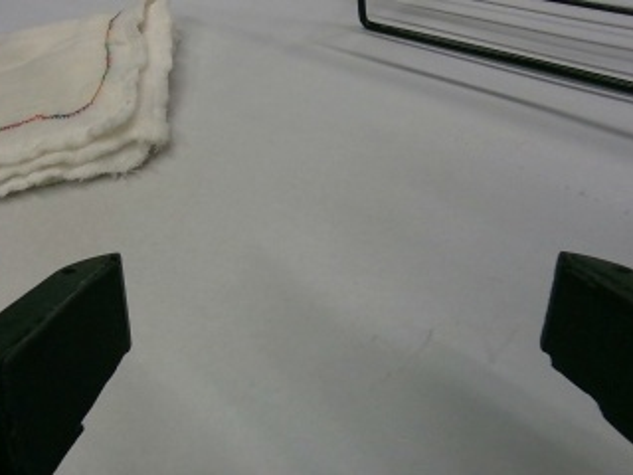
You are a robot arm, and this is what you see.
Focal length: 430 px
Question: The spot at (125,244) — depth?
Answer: Approximately 0.175 m.

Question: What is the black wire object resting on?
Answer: The pale flat surface

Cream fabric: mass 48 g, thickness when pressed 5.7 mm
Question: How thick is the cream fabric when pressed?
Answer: 5.7 mm

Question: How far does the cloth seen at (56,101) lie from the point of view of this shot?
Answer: Approximately 0.221 m.

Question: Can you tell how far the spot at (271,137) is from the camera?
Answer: Approximately 0.203 m.

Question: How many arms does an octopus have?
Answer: An octopus has eight arms.

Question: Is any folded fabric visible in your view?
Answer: Yes, there is some folded fabric in view.

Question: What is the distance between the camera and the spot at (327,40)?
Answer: Approximately 0.246 m.

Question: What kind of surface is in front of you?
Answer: It is a plain, smooth, light grey or whitish surface.

